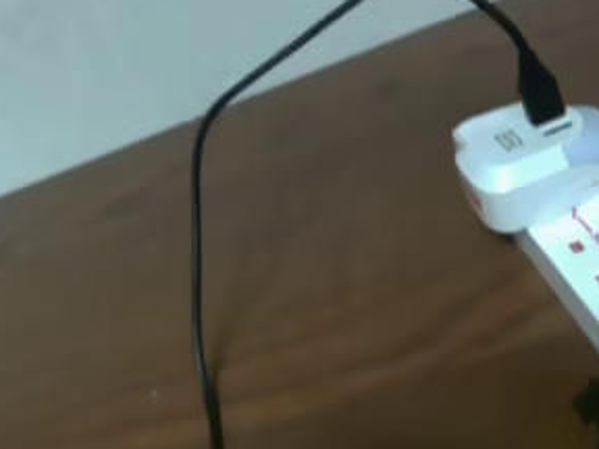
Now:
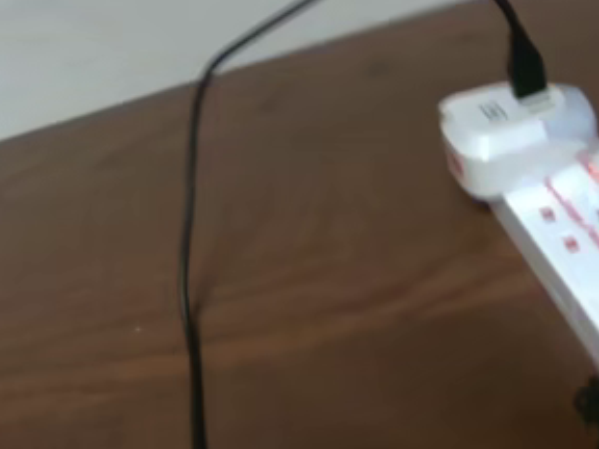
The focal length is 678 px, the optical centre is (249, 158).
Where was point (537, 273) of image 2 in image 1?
[571, 311]
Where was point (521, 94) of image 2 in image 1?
[537, 120]
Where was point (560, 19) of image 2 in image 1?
[570, 27]
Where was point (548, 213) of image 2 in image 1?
[577, 247]
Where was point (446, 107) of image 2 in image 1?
[459, 134]
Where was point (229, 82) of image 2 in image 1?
[236, 114]
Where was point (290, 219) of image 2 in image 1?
[305, 262]
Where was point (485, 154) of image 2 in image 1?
[504, 186]
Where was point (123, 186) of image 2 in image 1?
[132, 235]
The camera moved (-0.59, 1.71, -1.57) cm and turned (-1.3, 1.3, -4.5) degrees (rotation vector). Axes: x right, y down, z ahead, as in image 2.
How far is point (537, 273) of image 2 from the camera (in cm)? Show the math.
In image 1: (571, 311)
Lens distortion: small
Corrected for the turn = (571, 311) rotated by (1.3, -1.3, 4.5) degrees = (539, 317)
Shift in y = 317 - 273 = 44 px
Pixels from centre = 317 - 158 = 159 px
Depth = (focal length × move down - pixels from centre × move ahead) / shift = (678 × 1.71 - 159 × (-1.57)) / 44 = (1159.38 - (-249.63)) / 44 = 1409.01 / 44 = 32.0 cm
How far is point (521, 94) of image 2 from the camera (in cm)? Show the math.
In image 1: (537, 120)
Lens distortion: small
Corrected for the turn = (537, 120) rotated by (1.3, -1.3, 4.5) degrees = (522, 127)
Shift in y = 127 - 94 = 33 px
Pixels from centre = 127 - 158 = -31 px
Depth = (focal length × move down - pixels from centre × move ahead) / shift = (678 × 1.71 - (-31) × (-1.57)) / 33 = (1159.38 - 48.67) / 33 = 1110.71 / 33 = 33.7 cm
